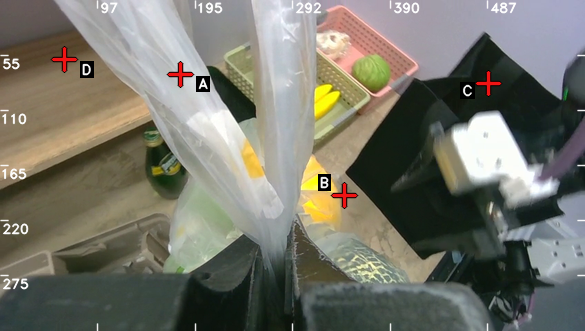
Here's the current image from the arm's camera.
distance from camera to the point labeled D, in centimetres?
Roughly 42.2 cm.
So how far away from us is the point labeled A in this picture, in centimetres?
The depth is 9.8 cm.
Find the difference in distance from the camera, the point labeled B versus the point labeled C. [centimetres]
Around 16.7 cm, I think.
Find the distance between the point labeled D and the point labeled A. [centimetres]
The distance is about 45.7 cm.
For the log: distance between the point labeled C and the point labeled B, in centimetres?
The distance is about 33.8 cm.
